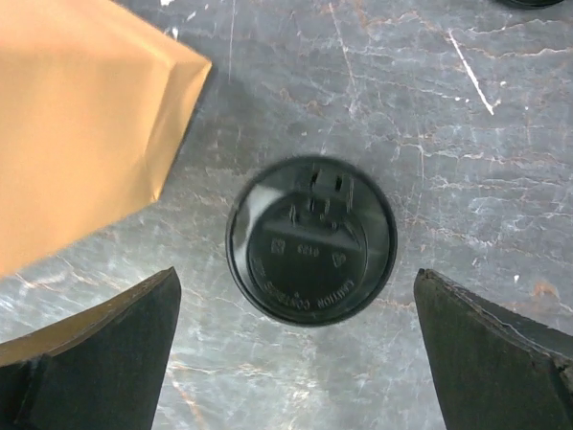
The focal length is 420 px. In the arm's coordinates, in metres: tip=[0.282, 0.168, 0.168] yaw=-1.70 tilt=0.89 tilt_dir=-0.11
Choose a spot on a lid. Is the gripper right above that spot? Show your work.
Lid: pixel (312, 222)
Going straight down, the gripper lands at: (301, 265)
Offset right in the picture ~ 0.005 m
Offset up in the picture ~ 0.021 m
Picture right, in the arm's axes = (cos(yaw), sin(yaw)) = (cos(-1.70), sin(-1.70)) = (-0.129, -0.992)
Picture up, in the arm's axes = (-sin(yaw), cos(yaw)) = (0.992, -0.129)
Move = offset right * picture right + offset up * picture up = 0.005 * (-0.129, -0.992) + 0.021 * (0.992, -0.129) = (0.020, -0.008) m
Goal = tip + move = (0.282, 0.168) + (0.020, -0.008) = (0.302, 0.160) m
Distance to move = sqrt(0.020**2 + (-0.008)**2) = 0.022 m
Lined up (within 0.02 m)? 0.022 >= 0.02, so no
